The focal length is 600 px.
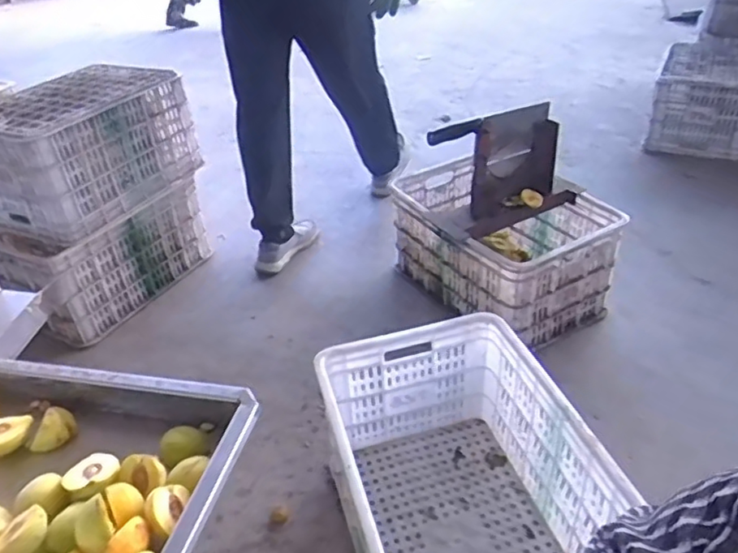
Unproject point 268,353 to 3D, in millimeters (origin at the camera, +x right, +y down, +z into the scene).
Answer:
(-243, 185, 1445)

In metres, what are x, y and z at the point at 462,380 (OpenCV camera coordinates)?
(0.178, 0.199, 1.144)

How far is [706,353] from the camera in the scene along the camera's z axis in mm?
1388

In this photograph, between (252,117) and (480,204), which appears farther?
(252,117)

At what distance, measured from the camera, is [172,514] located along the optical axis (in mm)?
619

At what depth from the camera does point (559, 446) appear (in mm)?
944

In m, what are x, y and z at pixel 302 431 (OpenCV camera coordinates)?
(-0.139, 0.325, 1.251)

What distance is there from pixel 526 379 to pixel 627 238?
0.75 m

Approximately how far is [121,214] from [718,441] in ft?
4.78

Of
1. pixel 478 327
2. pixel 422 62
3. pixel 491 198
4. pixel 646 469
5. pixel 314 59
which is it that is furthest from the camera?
pixel 422 62

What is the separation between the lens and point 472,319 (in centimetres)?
106.5

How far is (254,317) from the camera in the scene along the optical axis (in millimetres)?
1492

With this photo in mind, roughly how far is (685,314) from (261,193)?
1.11 meters

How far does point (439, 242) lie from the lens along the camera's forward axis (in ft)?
4.55

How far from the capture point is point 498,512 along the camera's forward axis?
1052mm

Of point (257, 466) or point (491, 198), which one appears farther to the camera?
point (491, 198)

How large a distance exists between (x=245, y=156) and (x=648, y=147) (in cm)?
123.3

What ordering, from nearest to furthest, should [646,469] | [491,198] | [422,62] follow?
[646,469] → [491,198] → [422,62]

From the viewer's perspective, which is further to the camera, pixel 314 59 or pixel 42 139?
pixel 314 59

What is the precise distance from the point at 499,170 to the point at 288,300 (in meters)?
0.62

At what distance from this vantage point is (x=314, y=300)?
5.142ft

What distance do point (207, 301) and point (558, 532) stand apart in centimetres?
101.1

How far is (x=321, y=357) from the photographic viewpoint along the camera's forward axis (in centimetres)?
100.9
